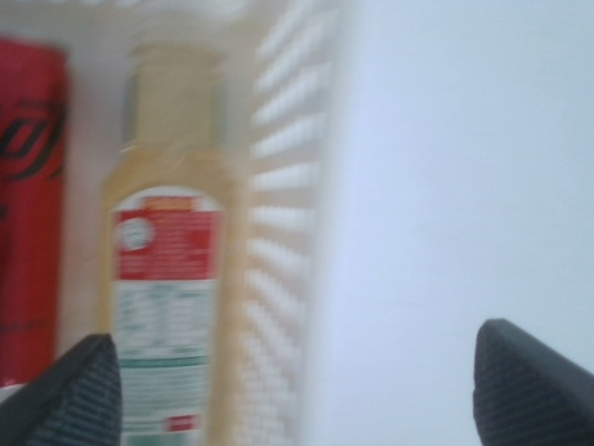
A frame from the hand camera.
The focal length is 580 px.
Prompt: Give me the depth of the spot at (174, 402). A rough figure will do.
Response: 9 in.

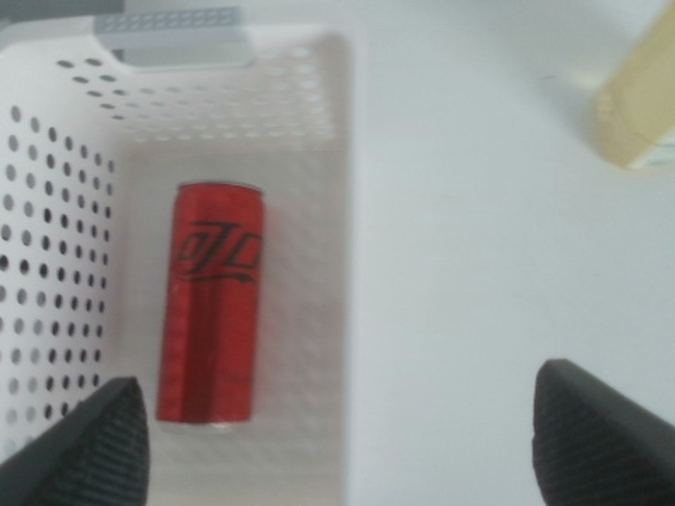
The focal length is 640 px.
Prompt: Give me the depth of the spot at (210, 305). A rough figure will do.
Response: 14 in.

